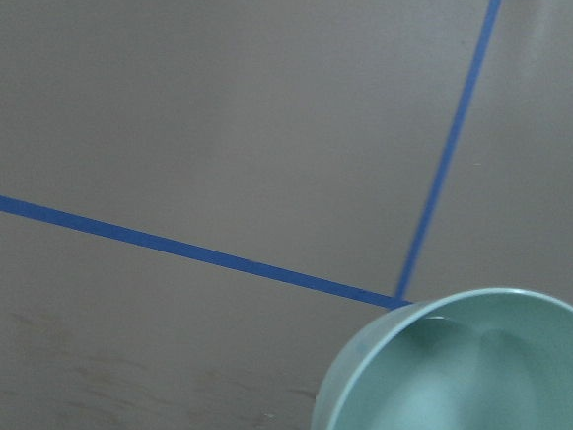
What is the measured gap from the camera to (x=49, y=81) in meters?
0.298

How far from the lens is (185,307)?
0.336 m

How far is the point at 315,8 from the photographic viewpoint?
1.136 ft

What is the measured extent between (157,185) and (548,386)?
10.17 inches

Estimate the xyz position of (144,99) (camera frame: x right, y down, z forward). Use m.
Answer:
(-0.098, -0.080, 0.316)

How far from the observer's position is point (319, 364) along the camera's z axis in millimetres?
370

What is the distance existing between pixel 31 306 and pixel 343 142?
25.3 centimetres

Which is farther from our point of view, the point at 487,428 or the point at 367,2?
the point at 367,2

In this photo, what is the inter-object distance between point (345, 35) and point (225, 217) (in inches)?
6.62

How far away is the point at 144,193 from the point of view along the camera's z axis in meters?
0.321

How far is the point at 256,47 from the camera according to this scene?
1.103 feet

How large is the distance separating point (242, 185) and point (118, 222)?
91 mm

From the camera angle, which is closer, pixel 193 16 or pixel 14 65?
pixel 14 65

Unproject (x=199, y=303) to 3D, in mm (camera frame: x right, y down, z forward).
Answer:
(-64, 66, 339)

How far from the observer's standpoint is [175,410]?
340mm

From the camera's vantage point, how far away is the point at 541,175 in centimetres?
41.7

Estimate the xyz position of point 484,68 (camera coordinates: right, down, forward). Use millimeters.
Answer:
(169, -125, 391)

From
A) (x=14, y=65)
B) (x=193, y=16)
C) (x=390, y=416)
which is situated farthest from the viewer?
(x=193, y=16)

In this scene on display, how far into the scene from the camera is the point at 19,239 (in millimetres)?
301

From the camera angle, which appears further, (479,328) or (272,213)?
(272,213)

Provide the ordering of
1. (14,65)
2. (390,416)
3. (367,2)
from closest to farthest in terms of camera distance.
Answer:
(390,416)
(14,65)
(367,2)

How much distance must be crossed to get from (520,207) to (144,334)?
0.337 metres

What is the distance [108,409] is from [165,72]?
24.3 cm
